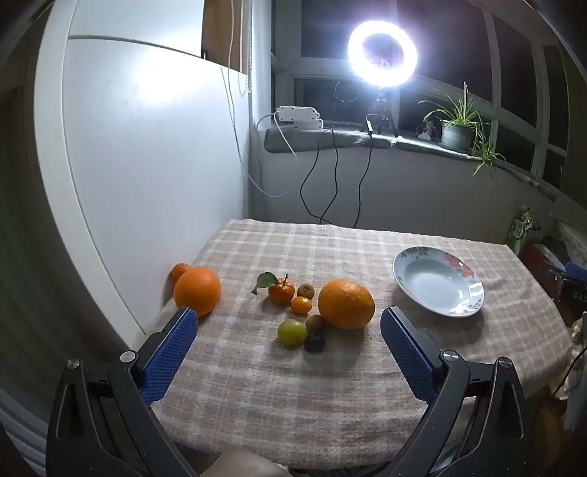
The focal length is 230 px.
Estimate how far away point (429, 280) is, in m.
0.34
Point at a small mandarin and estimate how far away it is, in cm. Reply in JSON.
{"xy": [301, 305], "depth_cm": 29.8}
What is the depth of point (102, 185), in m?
0.19
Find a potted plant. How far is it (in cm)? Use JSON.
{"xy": [456, 128], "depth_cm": 58.5}
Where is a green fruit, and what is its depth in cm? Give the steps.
Location: (291, 332)
Edges: (278, 326), (305, 340)
Span in the image = sqrt((305 - 278)**2 + (340 - 326)**2) = 30 px
Real span ~ 3.6 cm
Depth = focal length * real span / span in the image = 230 * 3.6 / 30 = 27.6 cm
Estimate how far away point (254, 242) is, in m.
0.46
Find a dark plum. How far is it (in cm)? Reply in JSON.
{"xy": [314, 343], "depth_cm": 24.9}
